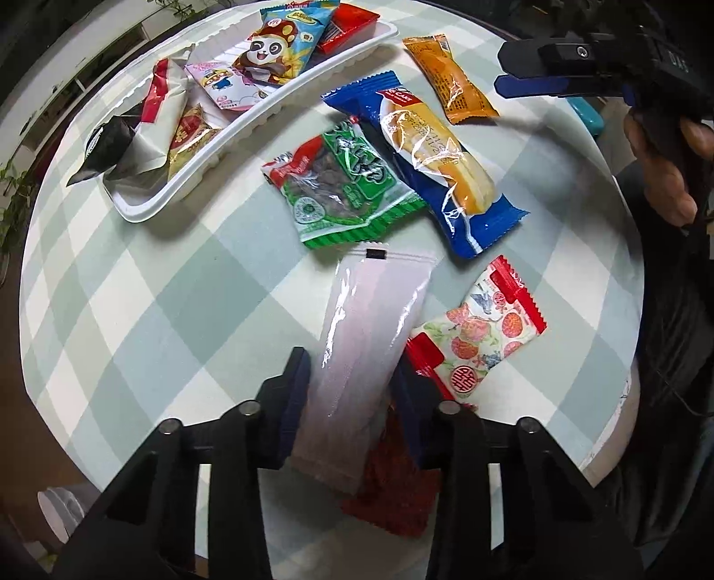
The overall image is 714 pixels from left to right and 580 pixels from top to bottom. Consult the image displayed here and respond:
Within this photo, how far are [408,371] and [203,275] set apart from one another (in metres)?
0.114

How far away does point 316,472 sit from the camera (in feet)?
0.347

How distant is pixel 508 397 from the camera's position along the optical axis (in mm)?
114

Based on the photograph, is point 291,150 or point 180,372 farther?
point 291,150

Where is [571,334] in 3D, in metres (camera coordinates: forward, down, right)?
(0.121, 0.029, 0.131)

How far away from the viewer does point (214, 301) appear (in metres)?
0.130

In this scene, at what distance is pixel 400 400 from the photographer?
0.312 feet

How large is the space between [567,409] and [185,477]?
0.184 m

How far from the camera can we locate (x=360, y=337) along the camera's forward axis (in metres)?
0.116

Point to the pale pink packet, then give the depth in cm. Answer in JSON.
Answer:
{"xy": [371, 339], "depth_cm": 11.6}

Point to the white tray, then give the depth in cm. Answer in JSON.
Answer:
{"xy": [239, 124], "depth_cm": 12.9}

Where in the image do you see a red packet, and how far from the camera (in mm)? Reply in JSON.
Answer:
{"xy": [393, 486], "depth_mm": 101}

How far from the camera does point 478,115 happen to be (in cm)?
15.9

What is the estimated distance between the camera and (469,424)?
6.8cm

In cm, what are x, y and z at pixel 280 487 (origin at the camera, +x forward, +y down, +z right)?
(10.4, 9.9, -3.4)

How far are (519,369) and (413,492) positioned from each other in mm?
81

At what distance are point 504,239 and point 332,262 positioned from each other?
98 mm

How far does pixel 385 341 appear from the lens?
115 millimetres
